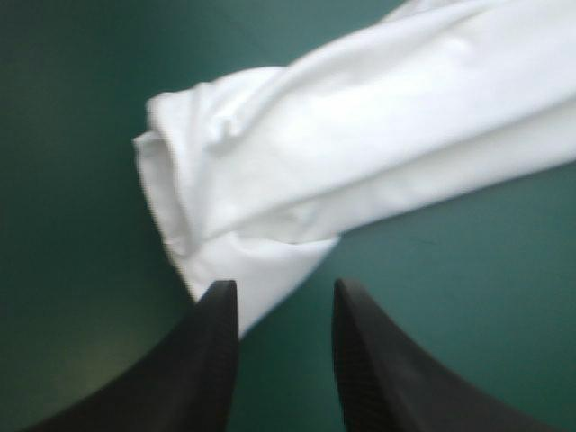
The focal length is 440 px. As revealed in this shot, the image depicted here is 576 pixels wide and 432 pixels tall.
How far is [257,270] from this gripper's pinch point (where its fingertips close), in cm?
11.9

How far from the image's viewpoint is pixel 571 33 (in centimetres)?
26.9

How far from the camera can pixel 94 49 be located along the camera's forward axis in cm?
27.8

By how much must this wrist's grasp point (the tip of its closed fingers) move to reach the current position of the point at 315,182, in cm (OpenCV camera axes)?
(1.5, -3.8, 11.4)

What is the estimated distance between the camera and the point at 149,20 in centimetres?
28.0

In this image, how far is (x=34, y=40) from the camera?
280 millimetres

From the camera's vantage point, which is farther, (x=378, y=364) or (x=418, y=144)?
(x=418, y=144)

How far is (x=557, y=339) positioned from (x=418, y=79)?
16.6 centimetres

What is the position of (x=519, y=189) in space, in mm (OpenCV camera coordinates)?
(137, -3, 261)

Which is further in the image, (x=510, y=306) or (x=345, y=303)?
(x=510, y=306)

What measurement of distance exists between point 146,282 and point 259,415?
9.7cm

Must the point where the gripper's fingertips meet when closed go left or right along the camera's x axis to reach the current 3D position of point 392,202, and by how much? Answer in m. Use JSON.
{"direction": "right", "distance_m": 0.061}

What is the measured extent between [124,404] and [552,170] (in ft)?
0.89

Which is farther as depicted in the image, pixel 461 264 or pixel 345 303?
pixel 461 264

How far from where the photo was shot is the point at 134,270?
0.26 metres

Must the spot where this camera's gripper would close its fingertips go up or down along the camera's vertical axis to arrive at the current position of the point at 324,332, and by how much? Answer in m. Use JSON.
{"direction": "down", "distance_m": 0.047}

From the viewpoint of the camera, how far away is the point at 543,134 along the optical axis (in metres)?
0.26

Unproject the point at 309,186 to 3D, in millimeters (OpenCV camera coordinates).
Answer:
(13, -4, 234)

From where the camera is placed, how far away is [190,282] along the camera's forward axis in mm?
236

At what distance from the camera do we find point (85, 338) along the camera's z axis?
0.25 m

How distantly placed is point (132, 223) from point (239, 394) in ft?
0.38

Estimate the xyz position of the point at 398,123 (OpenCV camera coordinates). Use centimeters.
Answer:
(6.5, -4.0, 25.4)

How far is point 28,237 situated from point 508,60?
301mm

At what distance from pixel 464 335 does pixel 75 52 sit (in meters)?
0.29

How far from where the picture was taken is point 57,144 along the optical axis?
0.27 metres
